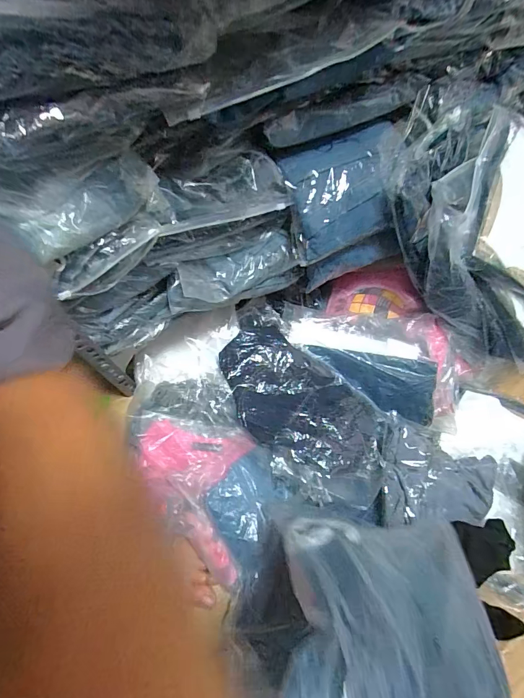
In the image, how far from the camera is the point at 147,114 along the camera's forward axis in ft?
1.170

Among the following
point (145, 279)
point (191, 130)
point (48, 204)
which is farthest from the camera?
point (145, 279)

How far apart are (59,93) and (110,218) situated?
0.110 m

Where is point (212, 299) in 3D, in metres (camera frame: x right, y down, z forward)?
(-0.070, -0.070, 0.516)

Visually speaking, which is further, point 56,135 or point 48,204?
point 48,204

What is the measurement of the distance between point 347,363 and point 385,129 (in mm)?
346

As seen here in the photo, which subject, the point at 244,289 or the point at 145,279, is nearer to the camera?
the point at 145,279

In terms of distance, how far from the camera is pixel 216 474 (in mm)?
534

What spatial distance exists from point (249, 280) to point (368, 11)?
1.037 feet

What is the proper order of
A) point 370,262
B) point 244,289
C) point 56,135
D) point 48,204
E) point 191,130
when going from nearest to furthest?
1. point 56,135
2. point 48,204
3. point 191,130
4. point 244,289
5. point 370,262

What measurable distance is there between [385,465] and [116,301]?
0.447 metres

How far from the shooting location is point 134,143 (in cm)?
38.3

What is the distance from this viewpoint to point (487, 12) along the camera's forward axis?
0.439 meters

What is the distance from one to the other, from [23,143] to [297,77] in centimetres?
26.9

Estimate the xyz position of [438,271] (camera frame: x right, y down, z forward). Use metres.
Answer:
(0.246, -0.108, 0.508)

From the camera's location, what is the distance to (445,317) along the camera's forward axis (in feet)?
1.844

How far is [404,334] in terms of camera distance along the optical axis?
1.967ft

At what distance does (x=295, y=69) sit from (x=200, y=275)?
0.251 metres

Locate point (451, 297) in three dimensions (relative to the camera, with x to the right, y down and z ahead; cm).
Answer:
(27.6, -7.5, 52.9)

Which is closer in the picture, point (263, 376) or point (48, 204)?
point (48, 204)

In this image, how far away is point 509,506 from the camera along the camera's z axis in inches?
22.23

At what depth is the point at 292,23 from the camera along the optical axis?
1.177ft

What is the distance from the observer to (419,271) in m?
0.567
